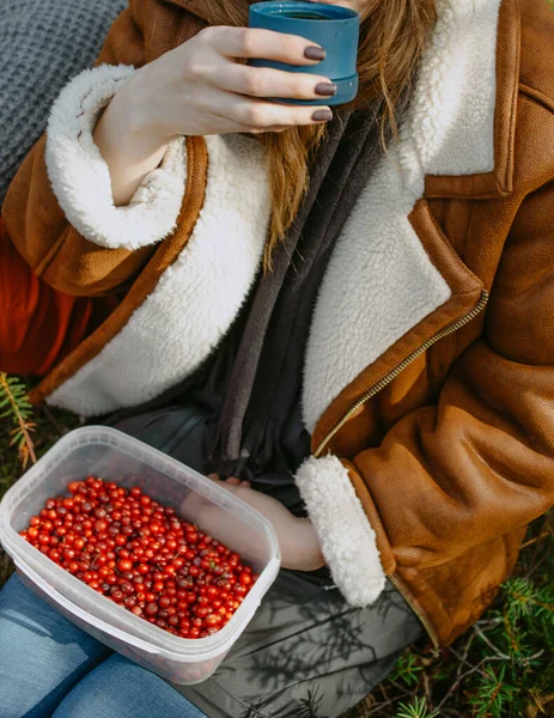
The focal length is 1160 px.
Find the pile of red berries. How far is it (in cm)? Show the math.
Pixel: (142, 558)
Edges: (44, 507), (238, 606)
Size in pixels = sqrt((238 - 44)^2 + (606 - 507)^2) = 218 px
True size ≈ 16.6 cm
Depth = focal length * true size / size in pixels = 1160 * 16.6 / 218 = 88.3 cm
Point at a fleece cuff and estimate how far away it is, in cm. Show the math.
Pixel: (93, 172)
Edges: (67, 84), (146, 244)
Size in pixels = sqrt((146 - 67)^2 + (244 - 84)^2) = 178 px
True size ≈ 12.4 cm
Depth = focal length * true size / size in pixels = 1160 * 12.4 / 178 = 80.8 cm
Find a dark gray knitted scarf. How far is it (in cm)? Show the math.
Pixel: (292, 300)
Edges: (227, 473), (378, 103)
Size in pixels = sqrt((378 - 227)^2 + (473 - 103)^2) = 400 px
True size ≈ 30.4 cm
Depth = focal length * true size / size in pixels = 1160 * 30.4 / 400 = 88.2 cm
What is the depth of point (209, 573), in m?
0.89
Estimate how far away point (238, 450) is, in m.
0.93
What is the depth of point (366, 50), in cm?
78.6
